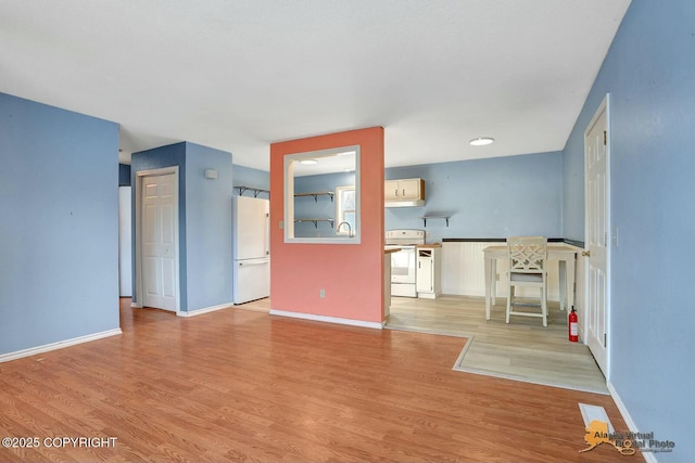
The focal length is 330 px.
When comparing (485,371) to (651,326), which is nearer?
(651,326)

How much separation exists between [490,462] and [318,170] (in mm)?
5788

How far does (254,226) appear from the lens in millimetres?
5477

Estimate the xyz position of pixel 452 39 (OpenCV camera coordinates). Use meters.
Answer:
(0.69, -1.27, 2.20)

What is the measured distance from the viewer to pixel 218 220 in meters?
5.09

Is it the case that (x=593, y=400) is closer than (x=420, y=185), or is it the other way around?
(x=593, y=400)

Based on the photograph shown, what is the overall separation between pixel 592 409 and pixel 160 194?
17.8 ft

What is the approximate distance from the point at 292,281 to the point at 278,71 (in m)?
2.75

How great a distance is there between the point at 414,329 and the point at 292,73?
295cm

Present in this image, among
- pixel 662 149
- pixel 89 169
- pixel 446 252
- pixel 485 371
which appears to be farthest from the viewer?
pixel 446 252

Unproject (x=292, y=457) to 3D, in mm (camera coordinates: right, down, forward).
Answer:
(-271, 1115, 1645)

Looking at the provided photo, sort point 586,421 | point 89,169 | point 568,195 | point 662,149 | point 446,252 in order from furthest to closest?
point 446,252 → point 568,195 → point 89,169 → point 586,421 → point 662,149

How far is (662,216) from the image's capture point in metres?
1.48

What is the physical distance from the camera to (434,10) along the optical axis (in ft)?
6.26

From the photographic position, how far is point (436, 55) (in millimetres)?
2404

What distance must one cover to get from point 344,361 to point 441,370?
0.81m

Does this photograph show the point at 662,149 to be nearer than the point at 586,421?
Yes

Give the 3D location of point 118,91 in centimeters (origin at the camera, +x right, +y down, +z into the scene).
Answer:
(-204, -125, 298)

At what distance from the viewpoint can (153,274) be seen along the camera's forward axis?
16.5 ft

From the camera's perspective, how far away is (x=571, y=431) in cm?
184

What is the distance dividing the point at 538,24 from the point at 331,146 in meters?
2.63

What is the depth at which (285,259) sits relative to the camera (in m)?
4.62

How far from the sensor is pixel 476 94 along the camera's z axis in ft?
10.2
